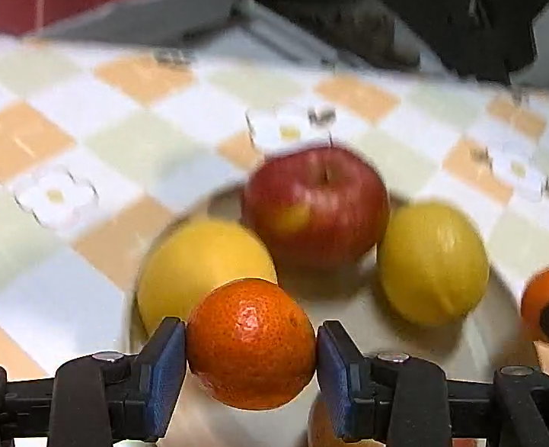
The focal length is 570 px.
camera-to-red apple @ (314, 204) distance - 24.8 centimetres
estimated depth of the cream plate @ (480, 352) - 27.7 centimetres
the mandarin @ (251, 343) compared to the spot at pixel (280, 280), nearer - The mandarin @ (251, 343)
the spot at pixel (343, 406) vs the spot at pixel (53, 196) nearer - The spot at pixel (343, 406)
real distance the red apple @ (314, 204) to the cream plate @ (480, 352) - 12.0 centimetres
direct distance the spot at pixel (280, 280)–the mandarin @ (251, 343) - 14.1 centimetres
